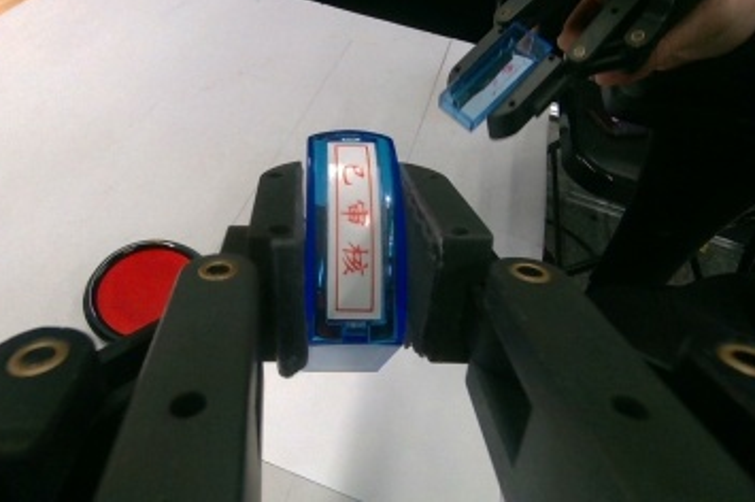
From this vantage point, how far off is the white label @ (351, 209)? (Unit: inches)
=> 4.0 inches.
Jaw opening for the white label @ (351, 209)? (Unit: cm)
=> 1.2 centimetres.
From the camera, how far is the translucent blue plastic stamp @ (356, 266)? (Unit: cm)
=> 10.0 centimetres.
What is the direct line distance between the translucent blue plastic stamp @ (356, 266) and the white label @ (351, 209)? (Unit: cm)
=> 1.3 centimetres.
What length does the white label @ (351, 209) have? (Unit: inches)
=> 1.6 inches.
